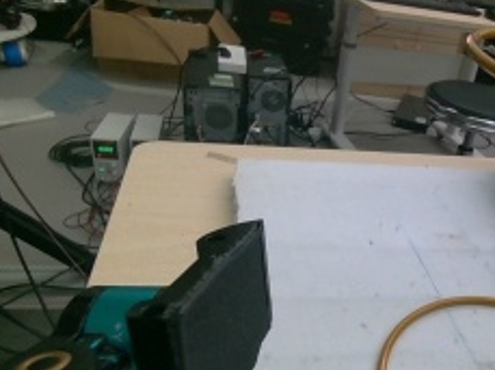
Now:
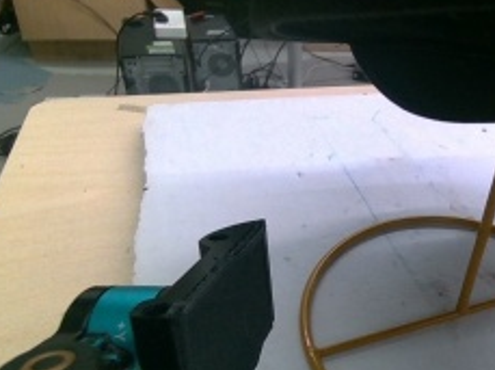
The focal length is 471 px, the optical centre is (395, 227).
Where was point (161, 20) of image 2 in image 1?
[224, 55]
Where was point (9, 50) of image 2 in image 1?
[78, 63]
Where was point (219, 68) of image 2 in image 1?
[270, 103]
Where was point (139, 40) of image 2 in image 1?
[202, 71]
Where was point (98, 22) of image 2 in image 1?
[163, 47]
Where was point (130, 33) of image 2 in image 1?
[195, 64]
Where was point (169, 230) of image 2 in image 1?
hidden
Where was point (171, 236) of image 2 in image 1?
hidden
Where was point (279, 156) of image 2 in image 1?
[353, 223]
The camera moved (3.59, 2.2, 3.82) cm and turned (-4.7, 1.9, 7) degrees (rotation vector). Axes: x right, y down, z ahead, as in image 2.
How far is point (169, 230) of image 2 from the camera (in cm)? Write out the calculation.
Same point in image 1: hidden, so can't triangulate
Depth by eye ≈ 27.0 cm
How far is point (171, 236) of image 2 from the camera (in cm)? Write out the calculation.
Same point in image 1: hidden, so can't triangulate
Depth by eye ≈ 26.6 cm
